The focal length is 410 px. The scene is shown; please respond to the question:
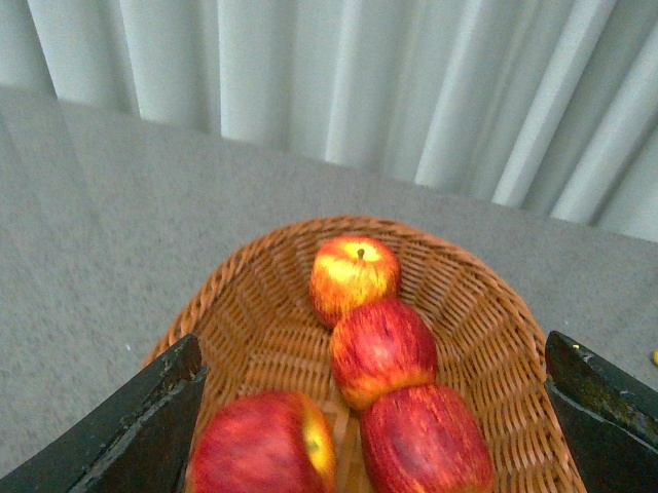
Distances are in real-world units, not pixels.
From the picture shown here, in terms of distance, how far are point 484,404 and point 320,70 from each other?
17.27 inches

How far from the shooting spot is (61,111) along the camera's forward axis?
619 mm

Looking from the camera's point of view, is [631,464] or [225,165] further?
[225,165]

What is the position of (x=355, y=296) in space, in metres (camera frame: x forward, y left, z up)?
(0.281, -0.018, -0.030)

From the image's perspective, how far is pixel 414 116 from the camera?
0.536 m

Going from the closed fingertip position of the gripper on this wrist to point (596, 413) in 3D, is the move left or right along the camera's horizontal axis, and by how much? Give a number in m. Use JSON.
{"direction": "right", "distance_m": 0.046}

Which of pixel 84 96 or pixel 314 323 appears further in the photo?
pixel 84 96

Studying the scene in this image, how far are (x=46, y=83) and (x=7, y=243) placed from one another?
0.386m

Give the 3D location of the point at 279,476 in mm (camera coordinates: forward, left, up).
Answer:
(174, 21, -95)

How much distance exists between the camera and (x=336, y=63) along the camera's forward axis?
50.1 centimetres

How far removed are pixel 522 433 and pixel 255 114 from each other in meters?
0.503

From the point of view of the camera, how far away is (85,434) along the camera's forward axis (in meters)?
0.065

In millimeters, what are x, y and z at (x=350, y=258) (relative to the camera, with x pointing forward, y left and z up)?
(292, -15, -4)

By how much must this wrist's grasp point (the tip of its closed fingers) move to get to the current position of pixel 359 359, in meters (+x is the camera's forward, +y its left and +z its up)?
(0.141, -0.009, -0.042)

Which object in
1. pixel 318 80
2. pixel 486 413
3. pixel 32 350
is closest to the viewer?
pixel 486 413

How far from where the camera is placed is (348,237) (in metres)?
0.318

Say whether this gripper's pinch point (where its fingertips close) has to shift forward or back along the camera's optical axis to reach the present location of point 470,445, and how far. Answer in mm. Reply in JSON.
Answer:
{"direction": "forward", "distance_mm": 102}

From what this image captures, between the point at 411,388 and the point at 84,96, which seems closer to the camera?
the point at 411,388

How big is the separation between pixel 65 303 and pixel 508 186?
19.98 inches

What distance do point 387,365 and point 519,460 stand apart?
0.092m

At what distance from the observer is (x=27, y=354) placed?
29.5cm

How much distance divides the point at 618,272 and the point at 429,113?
0.287m

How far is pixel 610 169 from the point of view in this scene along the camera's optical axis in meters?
0.488

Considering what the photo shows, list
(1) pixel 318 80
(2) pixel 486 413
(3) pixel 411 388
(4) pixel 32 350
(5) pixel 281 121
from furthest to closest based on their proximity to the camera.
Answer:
(5) pixel 281 121 → (1) pixel 318 80 → (4) pixel 32 350 → (2) pixel 486 413 → (3) pixel 411 388

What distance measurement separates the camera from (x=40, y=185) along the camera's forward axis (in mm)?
463

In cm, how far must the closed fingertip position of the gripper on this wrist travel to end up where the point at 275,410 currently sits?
11.8

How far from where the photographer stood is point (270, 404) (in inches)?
8.03
